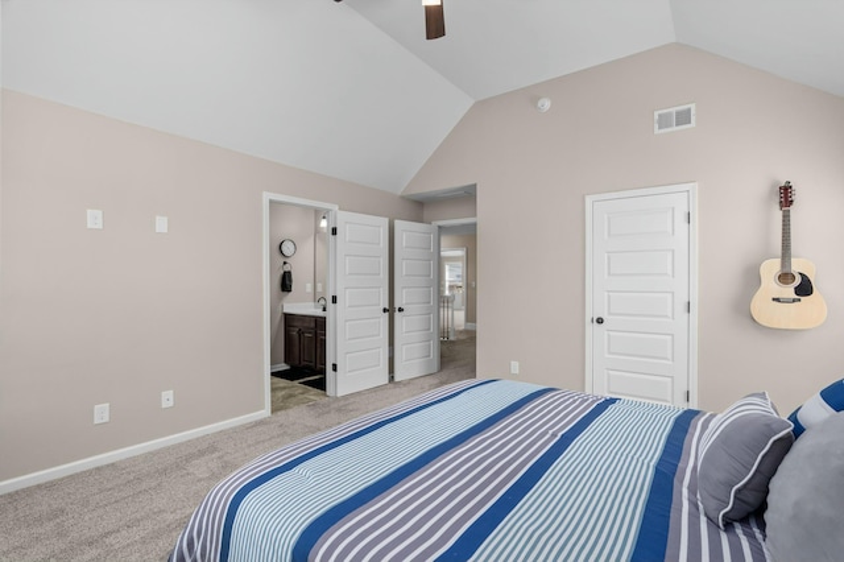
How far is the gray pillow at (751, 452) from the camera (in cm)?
102.4
